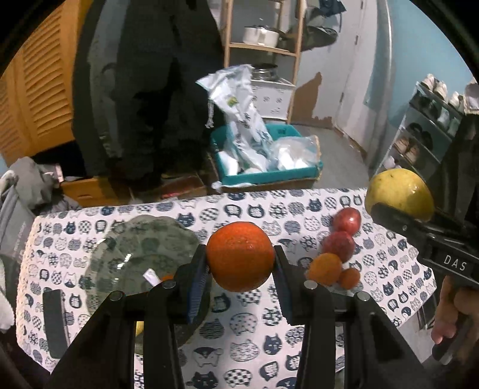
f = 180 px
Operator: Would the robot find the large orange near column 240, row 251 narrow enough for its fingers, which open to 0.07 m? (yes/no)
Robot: Yes.
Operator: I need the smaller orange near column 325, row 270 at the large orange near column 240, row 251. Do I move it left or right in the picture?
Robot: Left.
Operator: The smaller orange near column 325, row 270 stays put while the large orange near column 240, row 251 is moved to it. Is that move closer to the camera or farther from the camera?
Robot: Farther.
